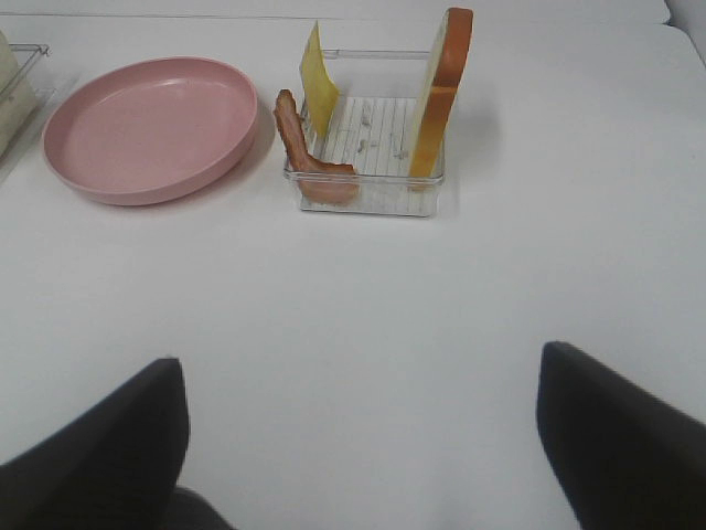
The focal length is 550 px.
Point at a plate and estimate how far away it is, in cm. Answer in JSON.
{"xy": [158, 127], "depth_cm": 56.6}
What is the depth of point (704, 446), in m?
0.078
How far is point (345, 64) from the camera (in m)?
0.571
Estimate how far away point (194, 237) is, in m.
0.476
